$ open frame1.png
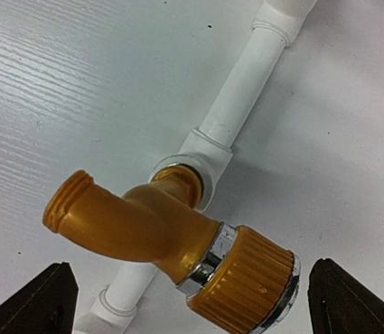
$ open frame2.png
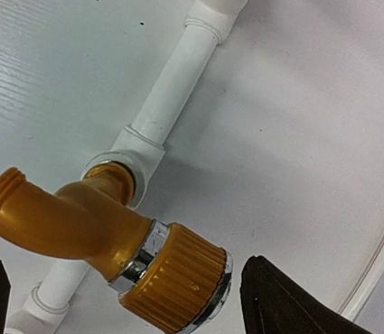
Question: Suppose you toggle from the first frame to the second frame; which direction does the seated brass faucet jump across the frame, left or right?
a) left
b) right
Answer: a

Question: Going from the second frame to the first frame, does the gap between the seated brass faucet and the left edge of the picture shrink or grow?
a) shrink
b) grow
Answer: b

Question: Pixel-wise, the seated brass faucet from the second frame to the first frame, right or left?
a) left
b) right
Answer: b

